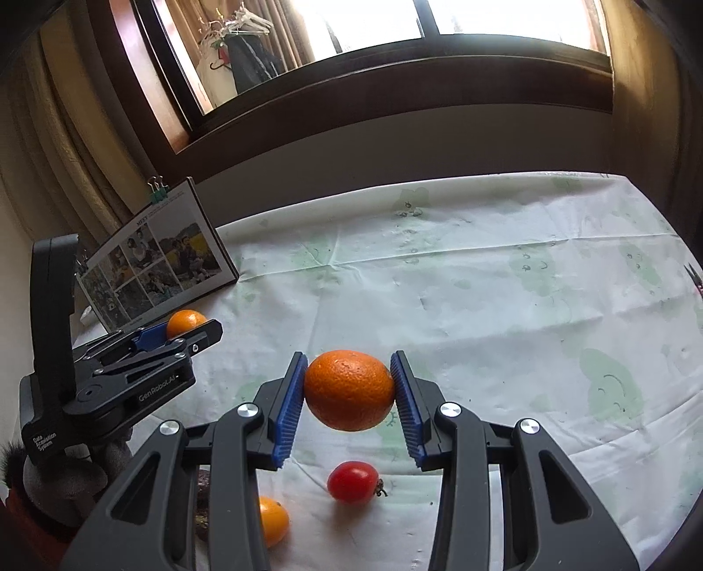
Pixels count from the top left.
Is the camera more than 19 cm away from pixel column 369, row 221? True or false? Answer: true
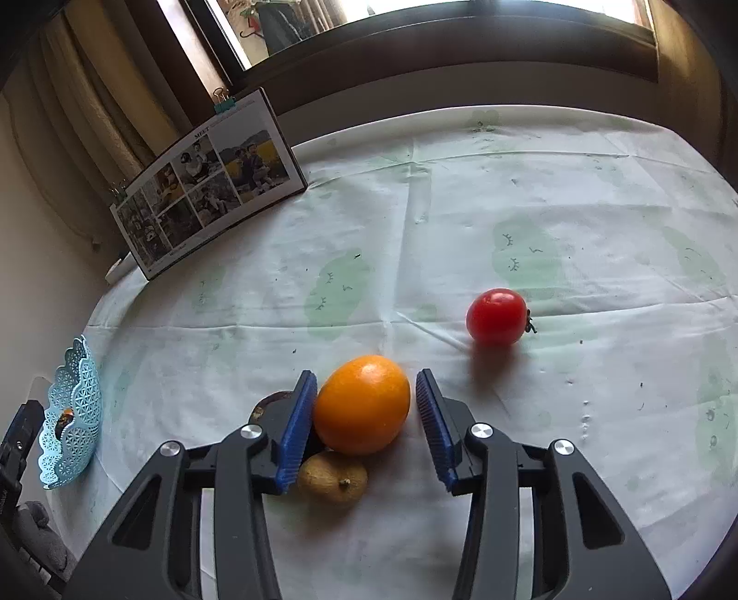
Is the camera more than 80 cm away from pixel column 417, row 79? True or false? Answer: false
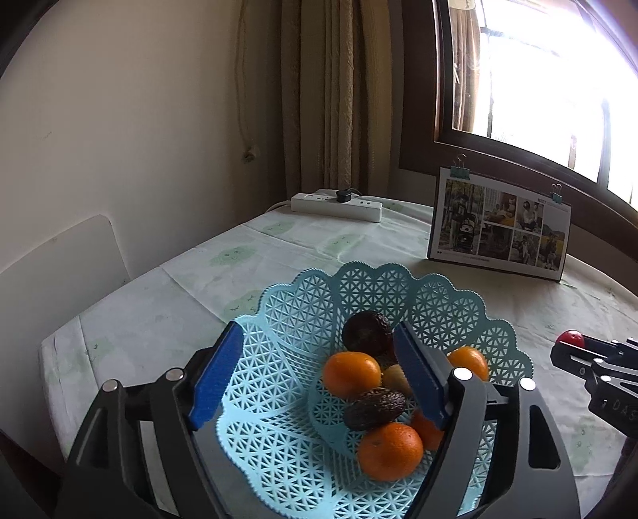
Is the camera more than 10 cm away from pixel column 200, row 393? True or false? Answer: false
